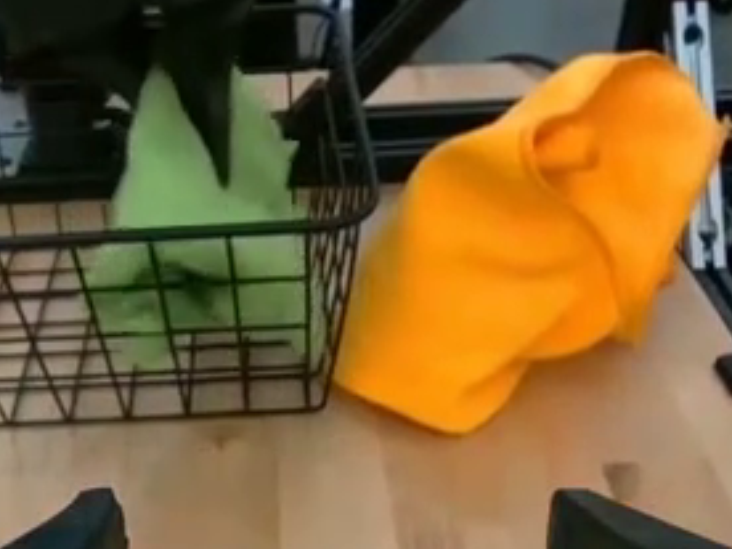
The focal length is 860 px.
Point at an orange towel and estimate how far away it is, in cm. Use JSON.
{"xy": [529, 242], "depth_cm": 36.3}
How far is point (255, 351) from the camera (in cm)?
43.3
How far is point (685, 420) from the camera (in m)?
0.389
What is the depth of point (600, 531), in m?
0.091
